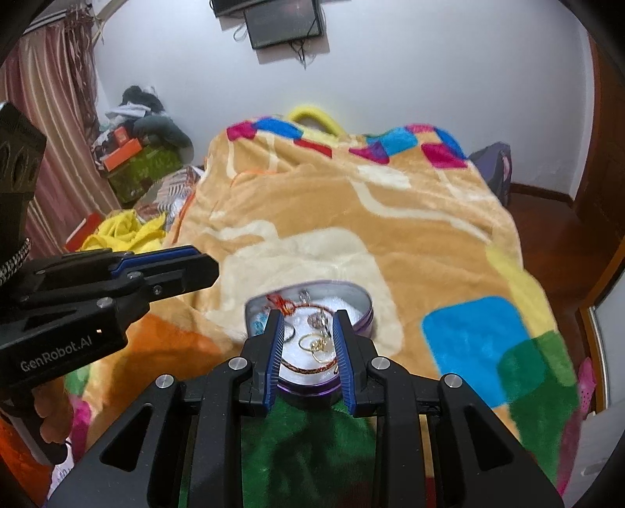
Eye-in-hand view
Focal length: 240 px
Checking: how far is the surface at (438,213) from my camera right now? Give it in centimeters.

28.1 centimeters

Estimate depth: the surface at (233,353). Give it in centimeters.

18.9 centimeters

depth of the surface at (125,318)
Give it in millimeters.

67 millimeters

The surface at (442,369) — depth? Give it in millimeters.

141 millimeters

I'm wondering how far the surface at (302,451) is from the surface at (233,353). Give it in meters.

0.101 meters

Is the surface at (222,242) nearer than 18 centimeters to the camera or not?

no

